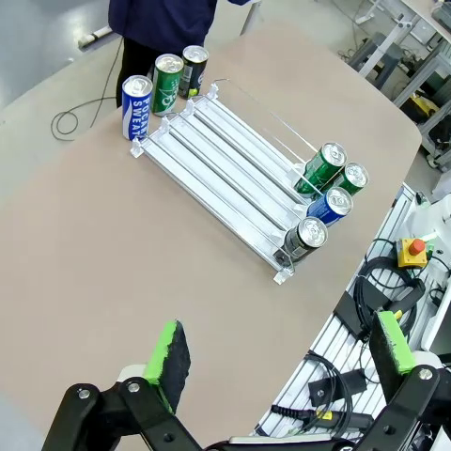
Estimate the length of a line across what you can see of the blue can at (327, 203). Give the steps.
True size: about 4.9 cm
Edge pixels: (321, 196), (340, 218)
Apparent size = sqrt((340 - 321)^2 + (218 - 196)^2) = 29 px
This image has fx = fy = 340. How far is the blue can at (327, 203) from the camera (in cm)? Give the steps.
Depth = focal length * true size / apparent size = 340 * 4.9 / 29 = 57.4 cm
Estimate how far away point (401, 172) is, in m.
0.841
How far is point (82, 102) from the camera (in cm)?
161.9
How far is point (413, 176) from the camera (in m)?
2.230
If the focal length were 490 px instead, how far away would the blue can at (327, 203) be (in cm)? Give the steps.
Depth = focal length * true size / apparent size = 490 * 4.9 / 29 = 82.8 cm
